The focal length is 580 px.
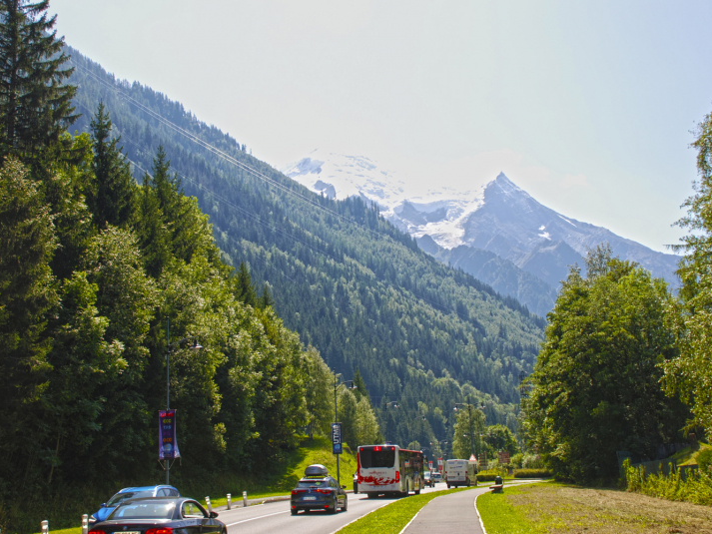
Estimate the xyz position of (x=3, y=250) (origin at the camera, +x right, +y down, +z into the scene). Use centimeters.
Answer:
(-1395, -67, 2334)

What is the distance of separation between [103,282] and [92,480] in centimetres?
1033

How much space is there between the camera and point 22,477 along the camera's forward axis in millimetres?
25563

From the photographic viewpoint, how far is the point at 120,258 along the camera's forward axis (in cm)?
3267

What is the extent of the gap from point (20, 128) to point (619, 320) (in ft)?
129

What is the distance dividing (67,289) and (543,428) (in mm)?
38154

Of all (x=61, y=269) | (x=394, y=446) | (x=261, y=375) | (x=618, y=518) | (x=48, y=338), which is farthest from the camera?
(x=261, y=375)

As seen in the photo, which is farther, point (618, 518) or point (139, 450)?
point (139, 450)

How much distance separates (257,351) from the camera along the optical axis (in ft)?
176

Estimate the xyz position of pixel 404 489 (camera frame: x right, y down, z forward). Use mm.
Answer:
(3486, 15859, 41615)

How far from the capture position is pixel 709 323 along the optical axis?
879 inches

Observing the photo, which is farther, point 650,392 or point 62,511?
point 650,392

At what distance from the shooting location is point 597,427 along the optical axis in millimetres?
41501

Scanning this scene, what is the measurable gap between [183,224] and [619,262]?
42.2 meters

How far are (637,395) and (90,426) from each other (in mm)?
35446

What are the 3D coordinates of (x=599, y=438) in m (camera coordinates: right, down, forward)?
(17.22, 12.14, 41.13)

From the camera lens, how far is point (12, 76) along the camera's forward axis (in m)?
30.6

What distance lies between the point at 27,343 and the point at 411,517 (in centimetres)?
1648

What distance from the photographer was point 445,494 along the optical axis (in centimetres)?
4208

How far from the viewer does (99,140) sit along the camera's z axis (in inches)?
1583

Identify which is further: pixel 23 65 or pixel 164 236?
pixel 164 236

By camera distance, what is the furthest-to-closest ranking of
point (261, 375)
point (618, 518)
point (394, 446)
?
point (261, 375) > point (394, 446) > point (618, 518)

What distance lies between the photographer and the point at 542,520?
1830 centimetres
